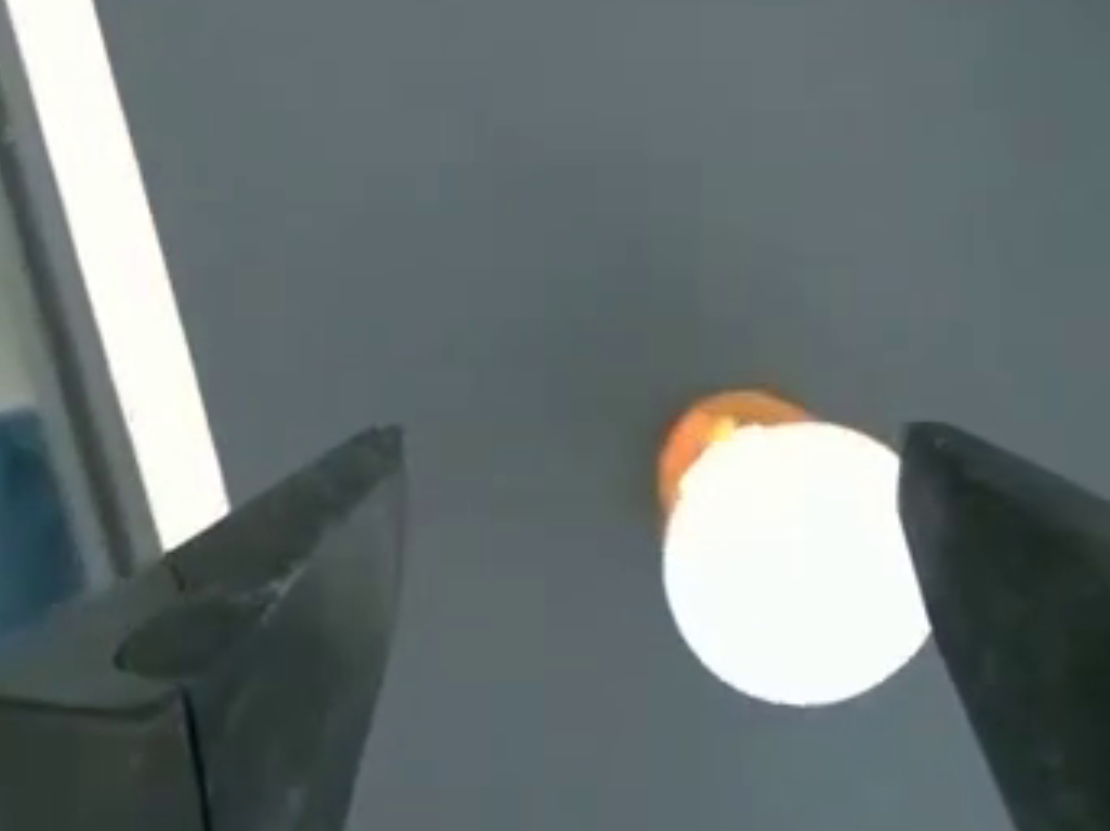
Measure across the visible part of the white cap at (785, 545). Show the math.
Actual span: about 4.6 cm
Edges: (763, 426), (815, 704)
Apparent span = sqrt((815 - 763)^2 + (704 - 426)^2) = 283 px
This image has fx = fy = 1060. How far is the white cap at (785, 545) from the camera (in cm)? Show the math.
Distance = focal length * actual span / apparent span = 1060 * 4.6 / 283 = 17.2 cm
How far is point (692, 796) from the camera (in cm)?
24.2
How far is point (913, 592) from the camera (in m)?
0.167
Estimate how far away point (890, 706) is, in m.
0.240
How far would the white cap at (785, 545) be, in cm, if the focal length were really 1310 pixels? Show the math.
Distance = focal length * actual span / apparent span = 1310 * 4.6 / 283 = 21.3 cm
